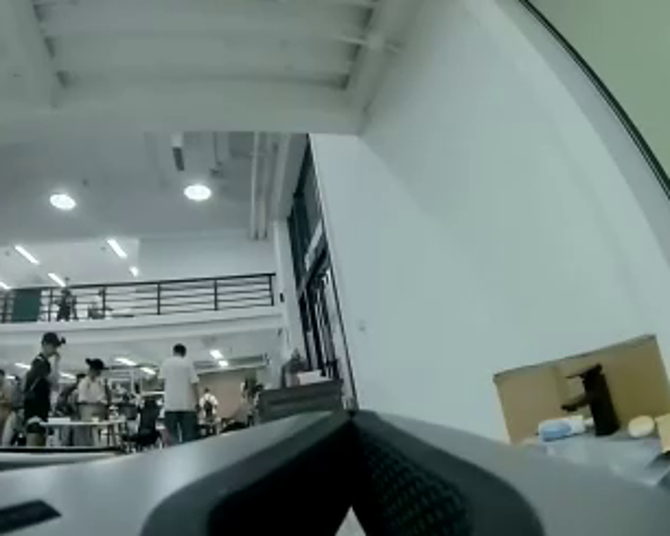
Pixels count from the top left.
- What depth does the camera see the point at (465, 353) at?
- roughly 1.306 metres
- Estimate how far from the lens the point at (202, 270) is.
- roughly 4.972 metres
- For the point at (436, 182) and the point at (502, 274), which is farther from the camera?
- the point at (436, 182)
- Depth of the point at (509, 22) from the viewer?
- roughly 0.851 metres
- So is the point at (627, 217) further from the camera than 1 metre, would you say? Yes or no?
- no
